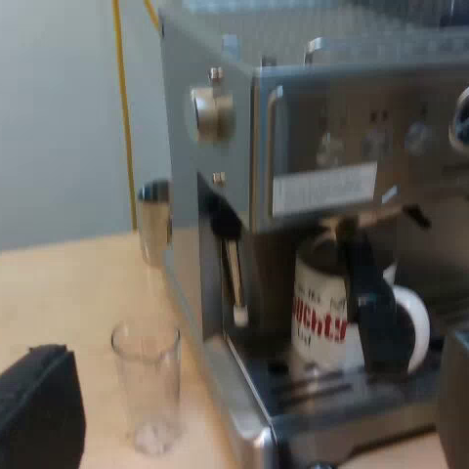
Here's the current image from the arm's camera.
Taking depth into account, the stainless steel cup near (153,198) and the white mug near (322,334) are 0.299 m apart.
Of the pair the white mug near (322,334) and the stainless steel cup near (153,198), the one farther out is the stainless steel cup.
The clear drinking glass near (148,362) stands 0.109 m high.
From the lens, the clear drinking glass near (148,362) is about 0.430 m away.
